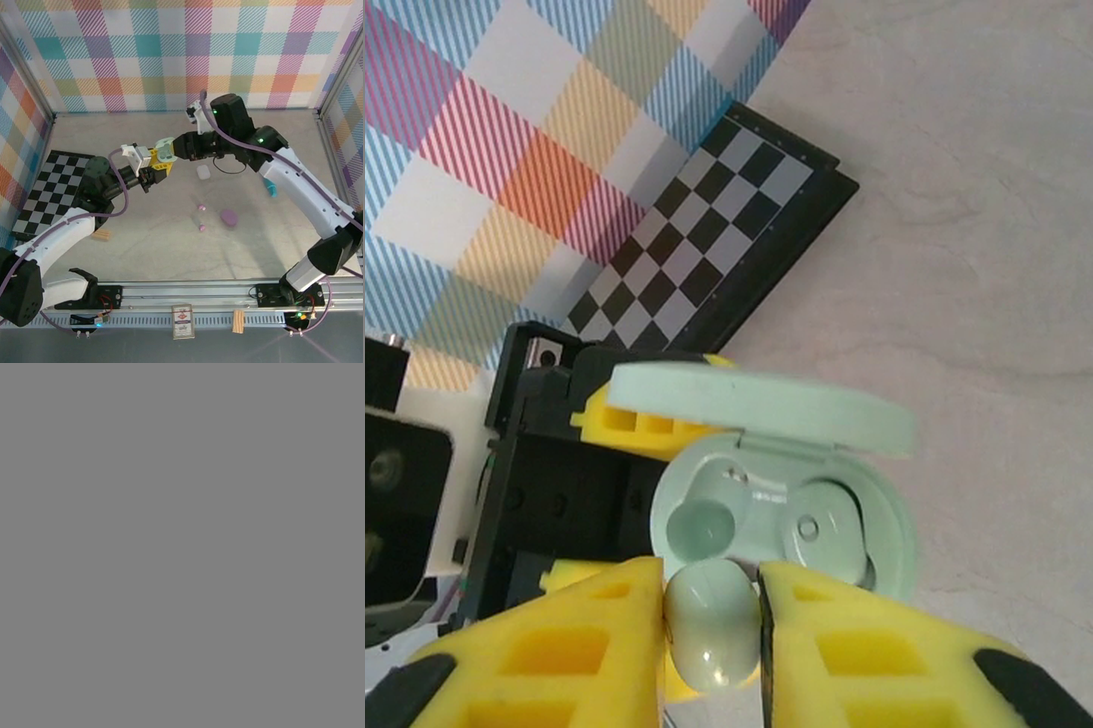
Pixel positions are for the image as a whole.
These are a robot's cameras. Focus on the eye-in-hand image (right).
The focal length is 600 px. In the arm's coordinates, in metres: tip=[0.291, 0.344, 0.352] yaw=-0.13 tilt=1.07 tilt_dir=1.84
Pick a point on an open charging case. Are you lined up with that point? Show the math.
Open charging case: pixel (790, 523)
Where the gripper would land if lowered vertically: (713, 590)
Offset right in the image ≈ 0.002 m
Offset up in the image ≈ 0.014 m
Image right, in the arm's axes = (cos(yaw), sin(yaw)) = (cos(-0.13), sin(-0.13)) = (0.992, -0.130)
Image up, in the arm's axes = (-sin(yaw), cos(yaw)) = (0.130, 0.992)
Move = offset right × image right + offset up × image up = 0.002 × (0.992, -0.130) + 0.014 × (0.130, 0.992) = (0.004, 0.014) m
New position = tip + move = (0.291, 0.344) + (0.004, 0.014) = (0.295, 0.358) m
Length of the move = √(0.004² + 0.014²) = 0.015 m
Lined up (within 0.02 m)? 0.015 < 0.02, so yes
